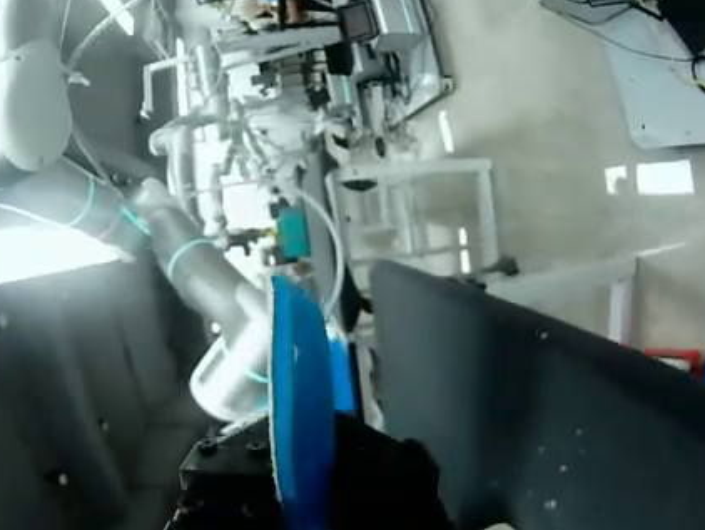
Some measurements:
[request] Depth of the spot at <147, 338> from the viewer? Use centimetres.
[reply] ~400.1 centimetres
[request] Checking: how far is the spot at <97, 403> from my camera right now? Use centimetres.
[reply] ~263.4 centimetres
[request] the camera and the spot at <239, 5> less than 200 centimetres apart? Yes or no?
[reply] No
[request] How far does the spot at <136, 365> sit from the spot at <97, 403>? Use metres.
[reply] ~0.965 metres
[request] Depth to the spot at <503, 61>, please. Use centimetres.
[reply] ~110.0 centimetres
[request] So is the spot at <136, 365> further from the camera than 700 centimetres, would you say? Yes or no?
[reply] No
